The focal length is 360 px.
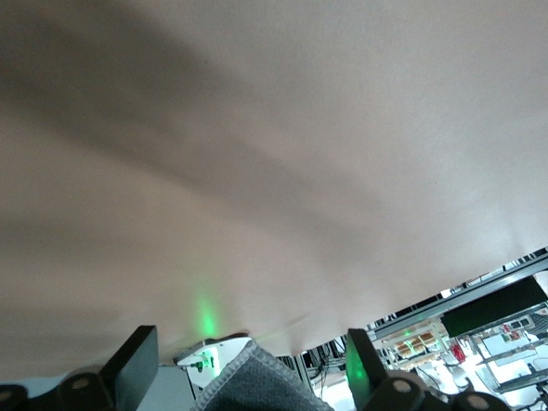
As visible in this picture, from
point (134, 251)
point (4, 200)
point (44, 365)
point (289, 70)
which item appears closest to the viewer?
point (289, 70)

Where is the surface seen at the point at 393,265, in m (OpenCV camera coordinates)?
(0.285, 0.144, 0.854)

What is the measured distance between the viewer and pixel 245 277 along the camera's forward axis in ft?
2.080

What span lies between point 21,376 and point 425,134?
85.7 cm

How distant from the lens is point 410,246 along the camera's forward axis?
77.1 cm

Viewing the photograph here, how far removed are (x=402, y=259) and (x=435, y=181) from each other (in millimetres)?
335

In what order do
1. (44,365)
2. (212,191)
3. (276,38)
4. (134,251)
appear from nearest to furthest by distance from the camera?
(276,38) < (212,191) < (134,251) < (44,365)

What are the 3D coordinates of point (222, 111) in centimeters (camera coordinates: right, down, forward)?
(-4.4, -8.0, 31.1)

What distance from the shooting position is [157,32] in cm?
24.0

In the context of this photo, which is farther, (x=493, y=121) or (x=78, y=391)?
(x=493, y=121)

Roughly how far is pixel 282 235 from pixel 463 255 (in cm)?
68.6

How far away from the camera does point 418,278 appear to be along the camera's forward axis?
3.441 ft

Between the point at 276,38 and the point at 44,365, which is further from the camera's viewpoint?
the point at 44,365

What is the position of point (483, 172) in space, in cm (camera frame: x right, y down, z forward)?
(33.5, -5.3, 57.2)

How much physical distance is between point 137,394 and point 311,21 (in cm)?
25.9

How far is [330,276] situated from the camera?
774 mm

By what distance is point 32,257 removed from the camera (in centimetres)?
39.7

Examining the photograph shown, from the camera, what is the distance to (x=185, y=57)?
0.854 feet

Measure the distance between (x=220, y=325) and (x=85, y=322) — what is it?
31.9cm

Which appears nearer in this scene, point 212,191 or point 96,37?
point 96,37

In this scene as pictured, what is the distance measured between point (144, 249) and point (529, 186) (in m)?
0.711

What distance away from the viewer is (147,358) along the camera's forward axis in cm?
14.2

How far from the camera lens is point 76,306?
0.528m
